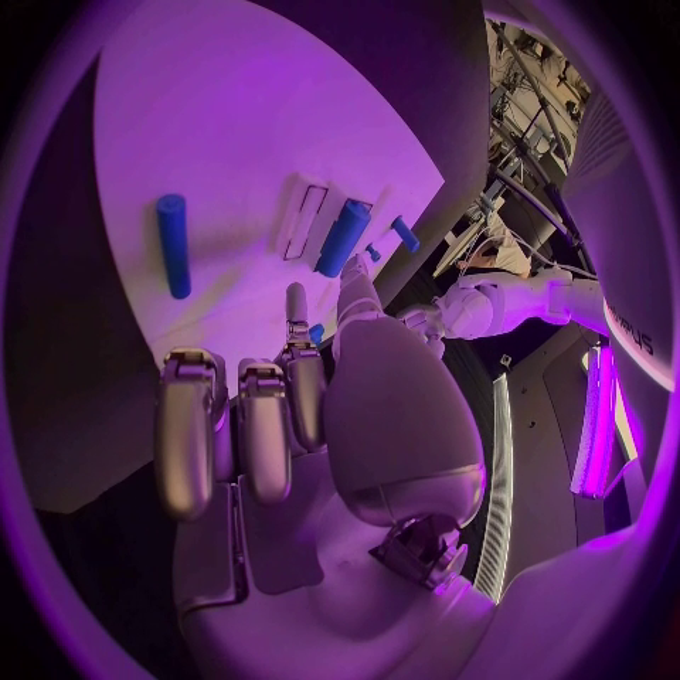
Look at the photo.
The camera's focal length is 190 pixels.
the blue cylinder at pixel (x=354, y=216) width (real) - 2.2 centimetres
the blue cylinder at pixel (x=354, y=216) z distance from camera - 13.1 centimetres
